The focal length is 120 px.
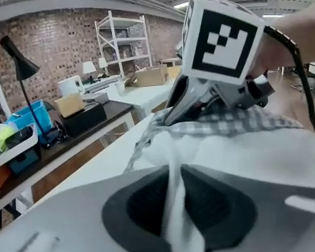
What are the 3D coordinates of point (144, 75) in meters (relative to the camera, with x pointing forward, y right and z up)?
(0.936, -0.111, 0.410)

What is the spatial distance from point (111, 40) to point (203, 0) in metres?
2.73

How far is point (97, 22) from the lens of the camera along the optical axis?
6.544ft

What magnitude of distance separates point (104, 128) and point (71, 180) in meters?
0.34

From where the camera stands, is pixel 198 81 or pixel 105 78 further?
pixel 105 78

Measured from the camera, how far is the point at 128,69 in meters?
3.05

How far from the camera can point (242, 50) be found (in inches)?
3.08

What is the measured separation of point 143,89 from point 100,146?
1229 millimetres

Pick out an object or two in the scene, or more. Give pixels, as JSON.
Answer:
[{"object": "checked cloth", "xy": [249, 124]}]

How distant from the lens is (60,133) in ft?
1.74

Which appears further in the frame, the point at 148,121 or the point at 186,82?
the point at 148,121

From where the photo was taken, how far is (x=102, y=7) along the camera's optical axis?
192.5cm

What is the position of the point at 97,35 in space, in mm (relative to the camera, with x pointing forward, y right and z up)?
(2103, -1363, 1895)

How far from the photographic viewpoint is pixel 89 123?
0.57 m

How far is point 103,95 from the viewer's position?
2.664 feet

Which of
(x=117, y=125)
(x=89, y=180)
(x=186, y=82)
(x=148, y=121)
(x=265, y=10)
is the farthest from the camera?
(x=265, y=10)

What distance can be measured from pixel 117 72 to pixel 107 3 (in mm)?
1766

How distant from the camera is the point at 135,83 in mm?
1101
